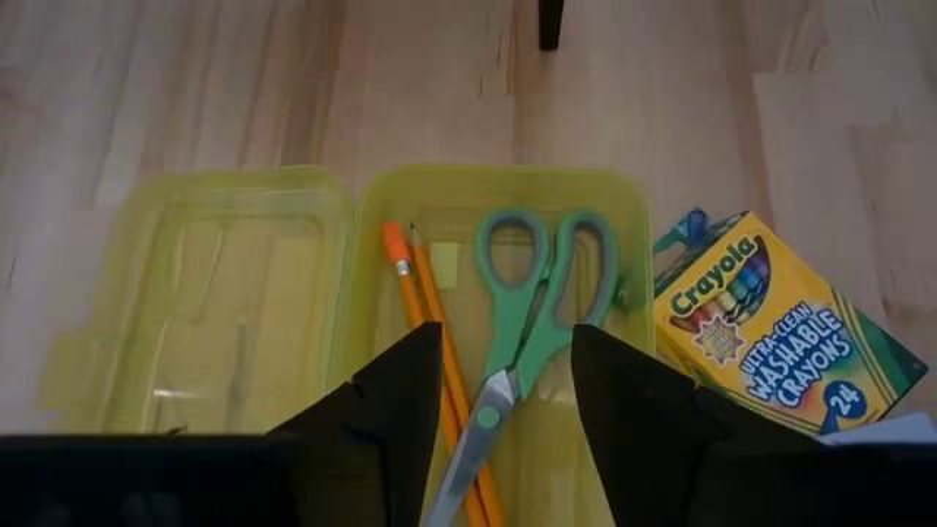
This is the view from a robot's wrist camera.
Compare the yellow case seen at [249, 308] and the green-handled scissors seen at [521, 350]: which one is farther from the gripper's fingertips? The yellow case
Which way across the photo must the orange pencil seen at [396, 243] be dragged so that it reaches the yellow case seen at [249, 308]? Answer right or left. Left
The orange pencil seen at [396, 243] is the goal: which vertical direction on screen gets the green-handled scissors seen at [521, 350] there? Up
